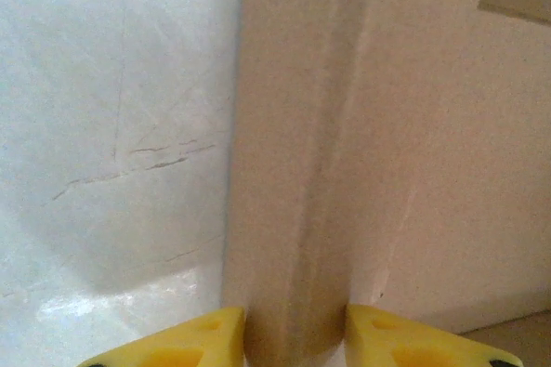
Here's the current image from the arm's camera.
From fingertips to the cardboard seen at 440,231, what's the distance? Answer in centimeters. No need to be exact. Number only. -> 8
